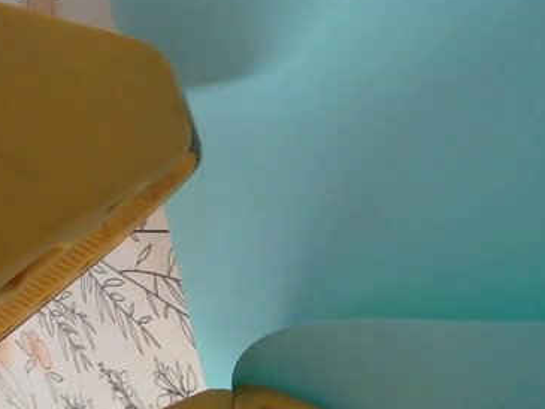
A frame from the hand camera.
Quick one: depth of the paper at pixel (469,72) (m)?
0.068m.
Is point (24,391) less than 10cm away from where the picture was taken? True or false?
False.
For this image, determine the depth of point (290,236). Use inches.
3.6in.
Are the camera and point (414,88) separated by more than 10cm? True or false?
False.
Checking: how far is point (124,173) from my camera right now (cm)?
7.0cm.
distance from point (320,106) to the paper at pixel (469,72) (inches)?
0.9in.
